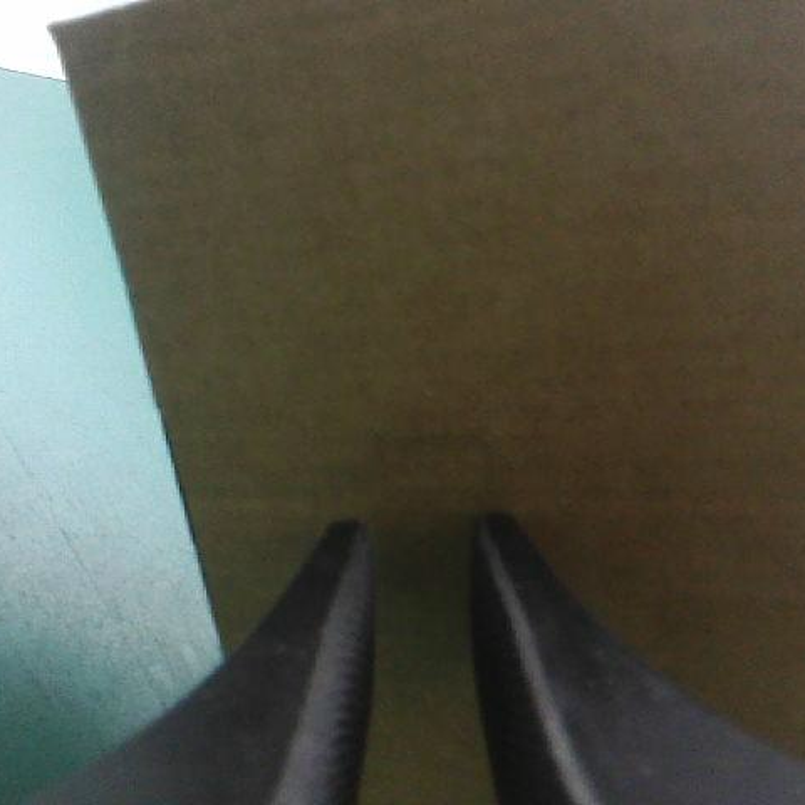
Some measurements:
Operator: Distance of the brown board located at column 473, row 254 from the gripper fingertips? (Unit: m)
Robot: It's 0.047 m.
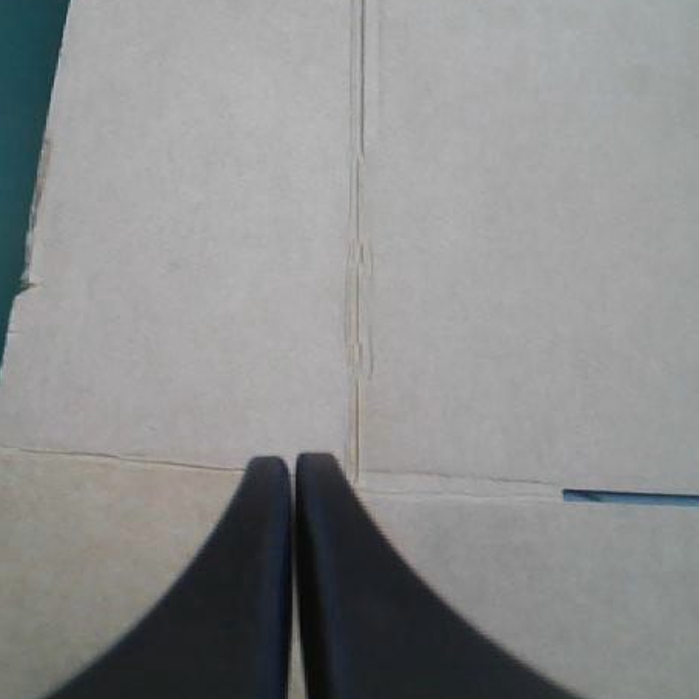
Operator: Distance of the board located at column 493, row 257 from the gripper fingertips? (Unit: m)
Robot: It's 0.149 m.
